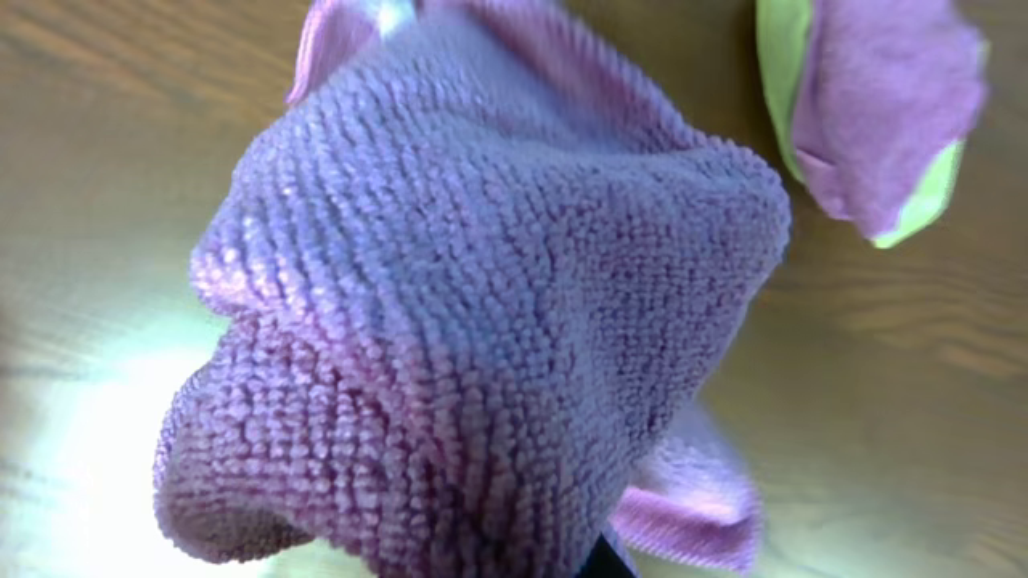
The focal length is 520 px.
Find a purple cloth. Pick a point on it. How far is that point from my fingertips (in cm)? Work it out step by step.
Where the fingertips would meet: pixel (508, 478), depth ≈ 9.5 cm
Purple cloth: pixel (890, 95), depth ≈ 35.9 cm
Ahead = object depth - fingertip depth = 35.9 - 9.5 = 26.4 cm
Right of the fingertips ≈ 26.6 cm
Down from the fingertips ≈ -16.8 cm
Distance = √(ahead² + right² + down²) = √(26.4² + 26.6² + (-16.8)²) = 41.1 cm
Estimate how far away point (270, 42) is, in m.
0.341
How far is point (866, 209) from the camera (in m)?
0.401
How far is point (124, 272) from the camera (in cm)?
33.2
